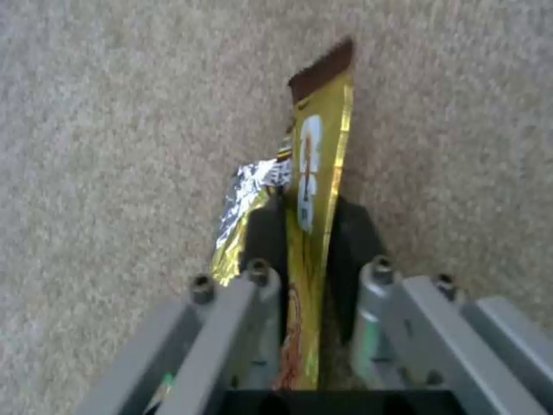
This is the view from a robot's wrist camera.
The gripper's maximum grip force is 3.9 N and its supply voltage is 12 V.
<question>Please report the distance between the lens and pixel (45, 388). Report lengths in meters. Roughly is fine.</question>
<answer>around 0.16 m</answer>
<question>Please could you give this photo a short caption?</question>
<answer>Shiny gold wrapper held above carpet</answer>
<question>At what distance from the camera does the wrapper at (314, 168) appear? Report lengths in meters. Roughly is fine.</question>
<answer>around 0.11 m</answer>
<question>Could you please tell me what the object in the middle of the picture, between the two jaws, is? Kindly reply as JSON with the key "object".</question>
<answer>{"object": "wrapper"}</answer>
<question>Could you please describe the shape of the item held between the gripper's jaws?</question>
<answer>It is long and narrow, like a strip.</answer>
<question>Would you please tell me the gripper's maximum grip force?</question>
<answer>3.9 N</answer>
